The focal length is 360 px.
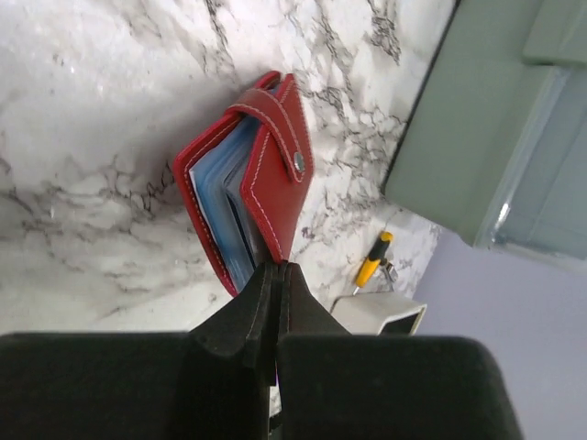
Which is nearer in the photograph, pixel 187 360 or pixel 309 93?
pixel 187 360

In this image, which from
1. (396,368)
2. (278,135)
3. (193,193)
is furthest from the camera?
(278,135)

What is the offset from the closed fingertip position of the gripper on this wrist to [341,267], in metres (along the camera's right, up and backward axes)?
(0.055, -0.027, -0.240)

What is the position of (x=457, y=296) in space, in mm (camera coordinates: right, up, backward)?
(350, -157, -779)

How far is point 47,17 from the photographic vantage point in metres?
0.11

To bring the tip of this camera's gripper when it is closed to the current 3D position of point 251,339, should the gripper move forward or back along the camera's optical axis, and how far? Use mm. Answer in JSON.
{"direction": "back", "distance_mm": 77}

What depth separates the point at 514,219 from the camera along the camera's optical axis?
317 millimetres

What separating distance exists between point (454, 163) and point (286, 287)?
0.957 feet

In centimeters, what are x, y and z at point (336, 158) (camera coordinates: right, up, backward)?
(3.2, 5.4, -29.0)

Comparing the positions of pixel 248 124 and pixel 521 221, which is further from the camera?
pixel 521 221

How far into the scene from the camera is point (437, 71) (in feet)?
1.20

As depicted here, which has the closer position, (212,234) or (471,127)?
(212,234)

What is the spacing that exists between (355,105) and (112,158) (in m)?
0.20

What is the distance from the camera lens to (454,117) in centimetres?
35.0

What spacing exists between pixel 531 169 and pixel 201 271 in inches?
11.45

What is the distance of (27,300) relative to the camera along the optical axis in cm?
14.0

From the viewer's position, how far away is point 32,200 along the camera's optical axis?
12.8 centimetres

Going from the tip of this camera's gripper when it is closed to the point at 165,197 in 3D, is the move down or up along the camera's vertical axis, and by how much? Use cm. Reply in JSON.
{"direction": "up", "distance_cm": 3.2}

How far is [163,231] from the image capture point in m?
0.18

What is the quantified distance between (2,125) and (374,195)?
0.33 meters

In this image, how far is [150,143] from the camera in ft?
0.51

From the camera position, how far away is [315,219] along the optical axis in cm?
30.4

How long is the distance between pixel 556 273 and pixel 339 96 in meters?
0.69

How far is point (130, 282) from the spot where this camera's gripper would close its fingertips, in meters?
0.08

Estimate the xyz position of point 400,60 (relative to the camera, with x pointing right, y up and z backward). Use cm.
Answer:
(9.2, 14.5, -31.5)

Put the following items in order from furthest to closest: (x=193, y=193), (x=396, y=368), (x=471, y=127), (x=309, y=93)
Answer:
(x=471, y=127)
(x=309, y=93)
(x=193, y=193)
(x=396, y=368)

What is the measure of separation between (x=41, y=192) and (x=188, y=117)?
6.8cm
